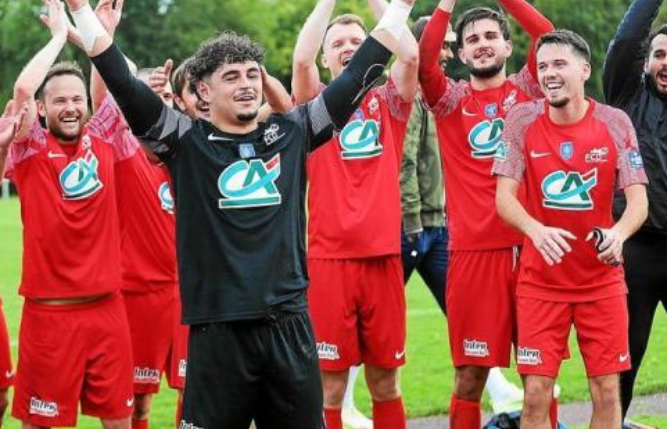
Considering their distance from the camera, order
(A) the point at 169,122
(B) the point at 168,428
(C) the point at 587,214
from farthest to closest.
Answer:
(B) the point at 168,428, (C) the point at 587,214, (A) the point at 169,122

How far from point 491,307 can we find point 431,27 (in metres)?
1.73

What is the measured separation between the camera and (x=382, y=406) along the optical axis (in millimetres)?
7222

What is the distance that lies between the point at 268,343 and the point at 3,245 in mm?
21951

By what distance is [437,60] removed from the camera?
23.8 feet

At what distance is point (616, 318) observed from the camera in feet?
21.8

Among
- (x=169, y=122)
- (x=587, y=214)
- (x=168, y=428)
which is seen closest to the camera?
(x=169, y=122)

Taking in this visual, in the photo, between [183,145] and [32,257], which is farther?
[32,257]

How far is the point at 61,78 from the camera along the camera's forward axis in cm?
688

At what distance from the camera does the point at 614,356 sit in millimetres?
6590

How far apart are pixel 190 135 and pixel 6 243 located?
2219cm

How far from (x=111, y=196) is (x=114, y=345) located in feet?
2.85

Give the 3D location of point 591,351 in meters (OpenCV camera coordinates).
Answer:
(1.43, 0.76, 6.61)

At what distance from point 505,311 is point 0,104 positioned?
5926cm

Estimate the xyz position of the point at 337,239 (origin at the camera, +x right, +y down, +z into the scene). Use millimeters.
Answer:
(25, 150, 7112)

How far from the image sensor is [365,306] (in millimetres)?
7142

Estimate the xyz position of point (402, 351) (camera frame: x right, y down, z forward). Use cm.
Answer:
(42, 84, 723)

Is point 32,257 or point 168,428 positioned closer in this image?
point 32,257

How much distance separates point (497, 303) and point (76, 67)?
9.53ft

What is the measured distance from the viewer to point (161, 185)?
25.4 ft

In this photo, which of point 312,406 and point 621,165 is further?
point 621,165

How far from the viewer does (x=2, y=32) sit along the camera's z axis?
64883 millimetres

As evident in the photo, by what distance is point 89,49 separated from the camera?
17.7 ft
